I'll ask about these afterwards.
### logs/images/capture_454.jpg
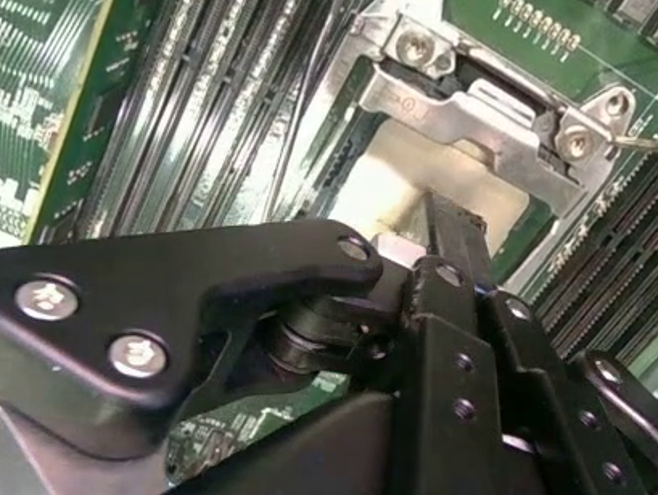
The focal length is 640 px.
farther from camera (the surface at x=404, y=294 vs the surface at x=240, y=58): surface at x=240, y=58
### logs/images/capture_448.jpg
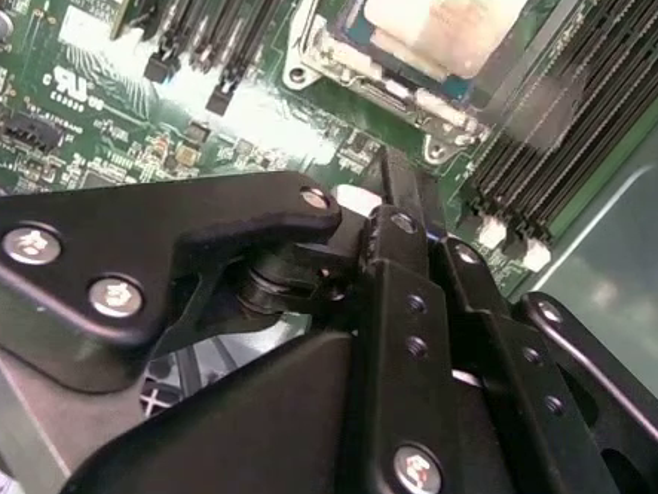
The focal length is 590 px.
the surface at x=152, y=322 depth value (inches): 2.8
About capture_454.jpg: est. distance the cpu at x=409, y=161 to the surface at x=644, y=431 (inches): 3.3
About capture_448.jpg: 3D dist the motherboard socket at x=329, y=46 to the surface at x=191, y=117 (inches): 2.2
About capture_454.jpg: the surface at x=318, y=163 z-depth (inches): 6.5
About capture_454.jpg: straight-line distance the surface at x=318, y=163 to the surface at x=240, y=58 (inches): 1.2
